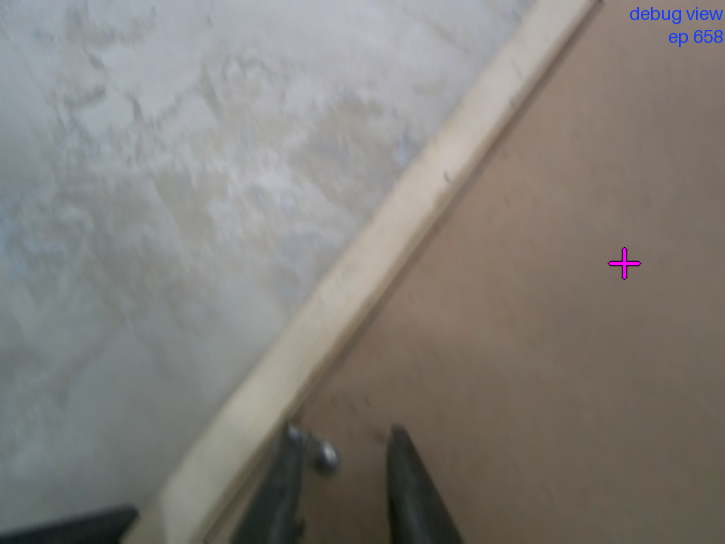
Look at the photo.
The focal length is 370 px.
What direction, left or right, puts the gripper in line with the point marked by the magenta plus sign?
right

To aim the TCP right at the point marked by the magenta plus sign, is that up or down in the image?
up

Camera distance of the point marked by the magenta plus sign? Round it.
around 4 inches

